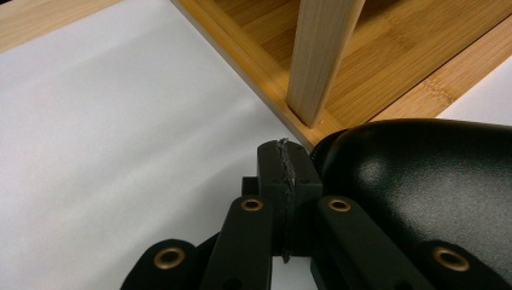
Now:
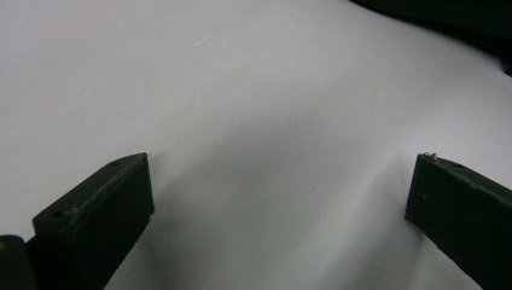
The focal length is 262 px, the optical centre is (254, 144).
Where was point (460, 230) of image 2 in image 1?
on the gripper
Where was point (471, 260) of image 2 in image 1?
on the gripper
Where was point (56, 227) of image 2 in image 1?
on the gripper
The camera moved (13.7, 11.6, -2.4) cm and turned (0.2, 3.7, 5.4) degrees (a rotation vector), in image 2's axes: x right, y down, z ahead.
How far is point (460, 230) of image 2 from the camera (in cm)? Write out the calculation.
In image 1: it moves with the camera, so can't triangulate
Depth ≈ 7.0 cm
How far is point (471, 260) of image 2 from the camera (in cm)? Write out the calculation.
In image 1: it moves with the camera, so can't triangulate
Depth ≈ 6.8 cm
